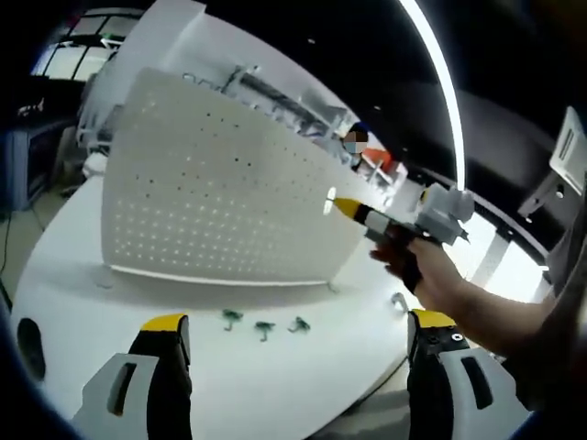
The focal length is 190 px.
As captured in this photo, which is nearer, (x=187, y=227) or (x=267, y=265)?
(x=187, y=227)

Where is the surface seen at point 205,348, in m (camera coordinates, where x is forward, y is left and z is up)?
(0.257, 0.154, -0.212)

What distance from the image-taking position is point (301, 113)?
8.312 ft

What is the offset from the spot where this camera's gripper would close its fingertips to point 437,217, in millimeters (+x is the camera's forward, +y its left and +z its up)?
(62, -169, 58)

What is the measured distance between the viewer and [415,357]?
0.064 meters

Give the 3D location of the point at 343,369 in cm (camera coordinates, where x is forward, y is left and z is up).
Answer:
(34.0, -10.7, -32.8)

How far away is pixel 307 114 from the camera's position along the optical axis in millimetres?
2489

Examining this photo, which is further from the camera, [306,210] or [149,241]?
[306,210]

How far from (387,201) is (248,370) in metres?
5.202

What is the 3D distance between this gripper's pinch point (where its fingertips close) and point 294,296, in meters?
0.435

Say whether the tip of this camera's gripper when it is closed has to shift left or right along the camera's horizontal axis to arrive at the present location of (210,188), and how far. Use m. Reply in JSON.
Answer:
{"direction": "left", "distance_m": 0.145}

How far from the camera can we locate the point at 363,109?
9.549 feet

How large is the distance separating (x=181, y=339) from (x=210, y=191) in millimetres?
281

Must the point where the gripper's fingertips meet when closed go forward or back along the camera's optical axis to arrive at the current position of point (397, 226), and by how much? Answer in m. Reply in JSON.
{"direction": "forward", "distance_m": 0.089}

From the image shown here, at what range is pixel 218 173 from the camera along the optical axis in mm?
303

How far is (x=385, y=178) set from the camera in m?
4.099

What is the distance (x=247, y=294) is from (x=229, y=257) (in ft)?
0.360

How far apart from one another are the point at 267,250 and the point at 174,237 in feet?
0.705

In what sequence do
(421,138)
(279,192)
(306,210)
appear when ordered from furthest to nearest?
(421,138)
(306,210)
(279,192)

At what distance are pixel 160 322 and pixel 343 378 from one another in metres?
0.411

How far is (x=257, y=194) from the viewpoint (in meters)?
0.364

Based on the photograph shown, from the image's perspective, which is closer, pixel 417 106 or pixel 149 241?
pixel 149 241

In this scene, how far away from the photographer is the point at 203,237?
34.8 cm

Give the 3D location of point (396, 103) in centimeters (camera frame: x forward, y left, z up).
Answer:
(226.8, -153.9, 185.5)

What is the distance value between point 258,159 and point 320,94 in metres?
3.151

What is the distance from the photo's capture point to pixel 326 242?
0.561m

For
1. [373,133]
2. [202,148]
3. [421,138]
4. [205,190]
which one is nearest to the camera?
[202,148]
